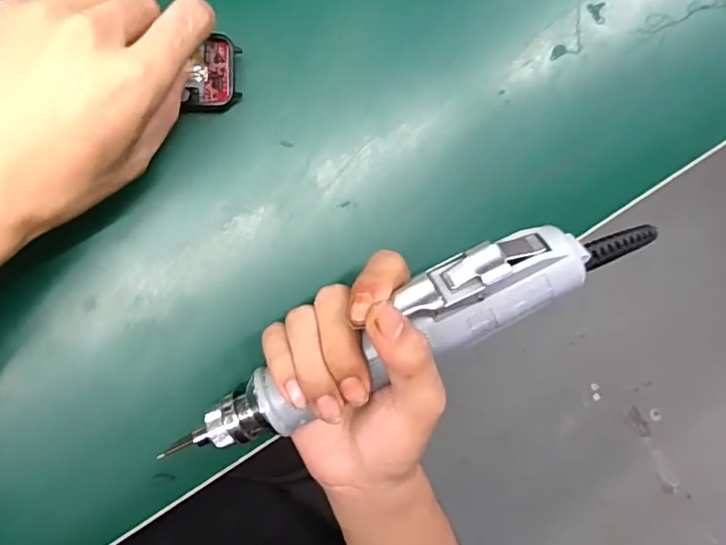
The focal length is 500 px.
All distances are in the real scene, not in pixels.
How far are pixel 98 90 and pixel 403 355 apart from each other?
156 millimetres

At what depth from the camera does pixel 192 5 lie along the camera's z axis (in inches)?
8.16

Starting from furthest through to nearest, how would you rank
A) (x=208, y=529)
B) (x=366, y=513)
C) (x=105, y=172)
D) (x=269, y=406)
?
1. (x=208, y=529)
2. (x=366, y=513)
3. (x=269, y=406)
4. (x=105, y=172)

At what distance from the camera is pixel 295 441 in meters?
0.26

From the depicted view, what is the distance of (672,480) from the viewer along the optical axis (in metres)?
1.23

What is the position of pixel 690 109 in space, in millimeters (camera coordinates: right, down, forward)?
(205, -103, 339)

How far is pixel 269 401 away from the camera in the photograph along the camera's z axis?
0.752 ft

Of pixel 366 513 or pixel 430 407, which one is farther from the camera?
pixel 366 513

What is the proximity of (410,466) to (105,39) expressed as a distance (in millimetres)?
226

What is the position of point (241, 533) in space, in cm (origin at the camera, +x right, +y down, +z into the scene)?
(-8.8, 18.8, 35.6)

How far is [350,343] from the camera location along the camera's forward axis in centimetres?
21.7

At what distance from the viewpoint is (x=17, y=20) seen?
0.587 feet

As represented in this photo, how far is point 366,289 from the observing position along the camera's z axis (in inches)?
8.45

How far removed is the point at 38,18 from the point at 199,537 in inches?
12.92

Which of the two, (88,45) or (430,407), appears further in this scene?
(430,407)

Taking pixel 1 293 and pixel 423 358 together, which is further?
pixel 1 293

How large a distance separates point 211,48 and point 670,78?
0.28 metres

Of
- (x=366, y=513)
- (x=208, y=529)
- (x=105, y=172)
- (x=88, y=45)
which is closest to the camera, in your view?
(x=88, y=45)

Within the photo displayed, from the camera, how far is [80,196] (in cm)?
20.2

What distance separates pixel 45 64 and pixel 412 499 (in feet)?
0.86

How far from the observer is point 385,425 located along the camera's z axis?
23.2 cm

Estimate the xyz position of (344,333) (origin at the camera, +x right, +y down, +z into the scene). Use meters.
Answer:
(-0.008, 0.026, 0.217)

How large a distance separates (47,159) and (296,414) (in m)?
0.15
